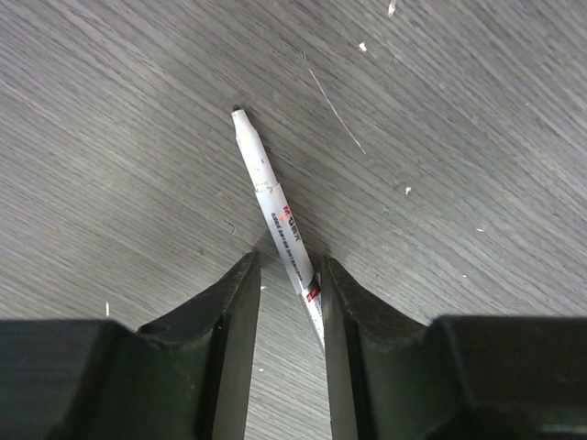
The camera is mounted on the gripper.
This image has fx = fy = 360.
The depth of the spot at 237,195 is 0.141 m.
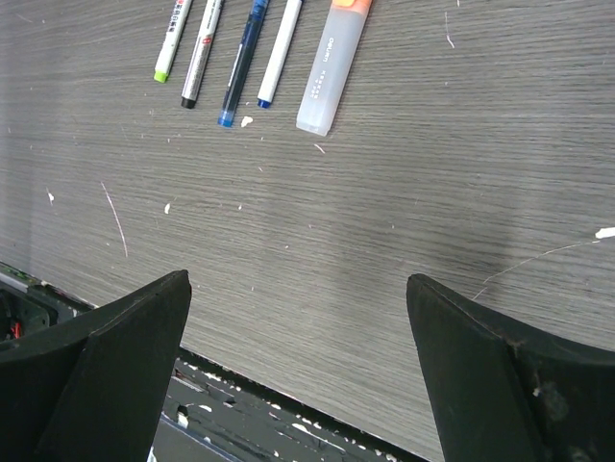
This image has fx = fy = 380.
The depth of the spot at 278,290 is 0.271 m.
